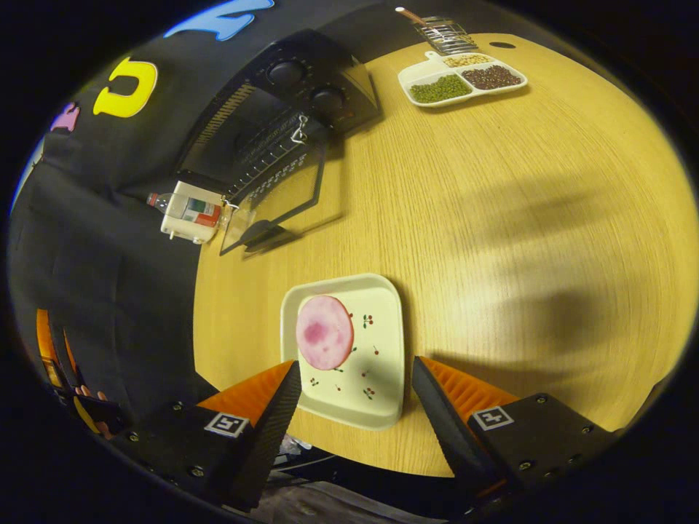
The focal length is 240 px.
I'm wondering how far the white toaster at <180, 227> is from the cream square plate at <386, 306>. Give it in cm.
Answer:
56.9 centimeters.
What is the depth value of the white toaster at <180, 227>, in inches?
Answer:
18.8 inches.
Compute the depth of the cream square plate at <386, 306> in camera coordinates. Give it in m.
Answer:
0.173 meters.
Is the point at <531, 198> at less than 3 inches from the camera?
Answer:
Nope.
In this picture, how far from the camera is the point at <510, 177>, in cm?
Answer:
13.4 centimeters.
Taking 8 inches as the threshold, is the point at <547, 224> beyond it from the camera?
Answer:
Nope.
